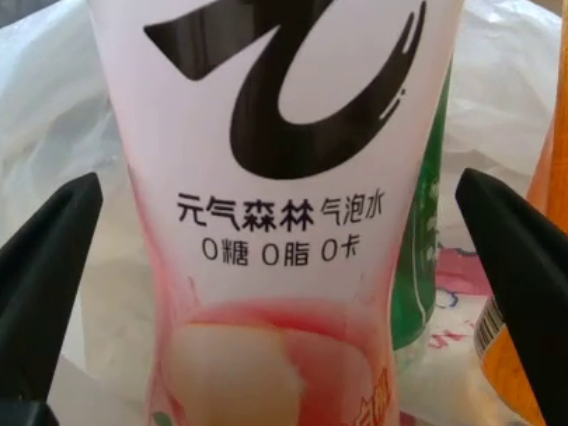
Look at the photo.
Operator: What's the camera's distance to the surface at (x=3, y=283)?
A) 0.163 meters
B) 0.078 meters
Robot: B
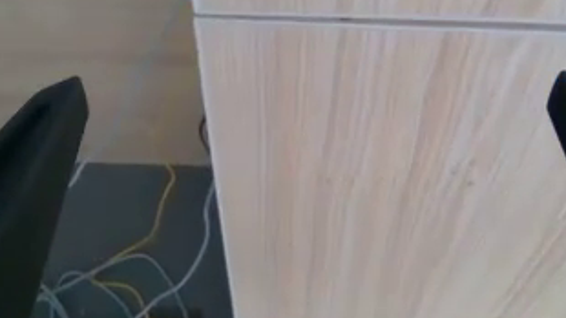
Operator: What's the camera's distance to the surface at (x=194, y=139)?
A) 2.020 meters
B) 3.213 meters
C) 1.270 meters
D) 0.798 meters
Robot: C
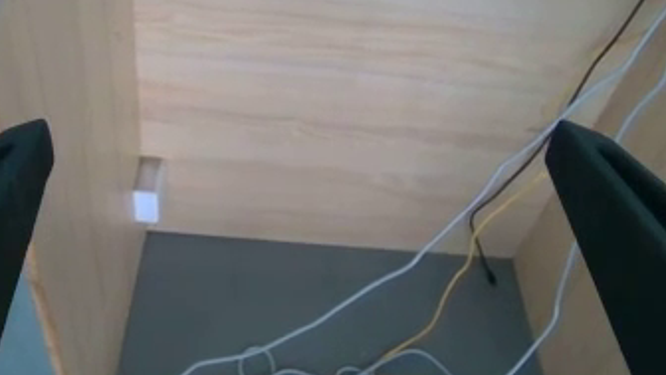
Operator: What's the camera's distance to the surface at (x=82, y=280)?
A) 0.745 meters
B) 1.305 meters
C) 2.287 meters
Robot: A
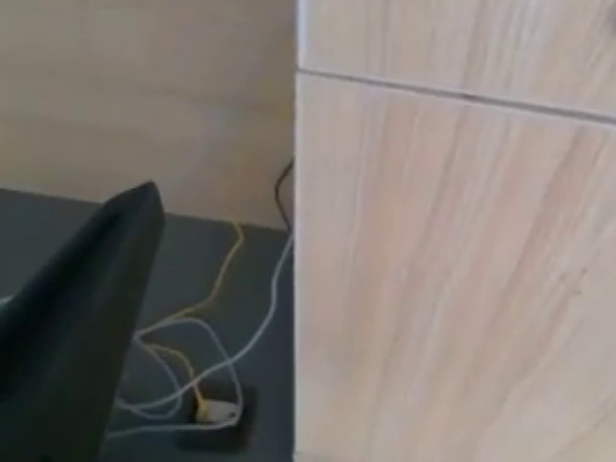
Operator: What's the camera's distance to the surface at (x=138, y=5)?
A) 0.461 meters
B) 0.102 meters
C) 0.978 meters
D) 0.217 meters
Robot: C
